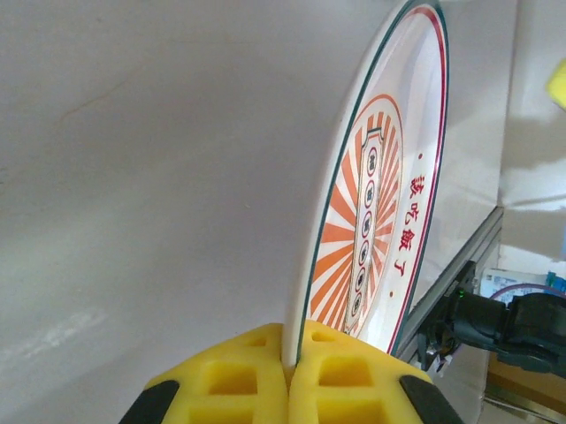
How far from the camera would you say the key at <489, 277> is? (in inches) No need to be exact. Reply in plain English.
I can't tell, because I don't see any key.
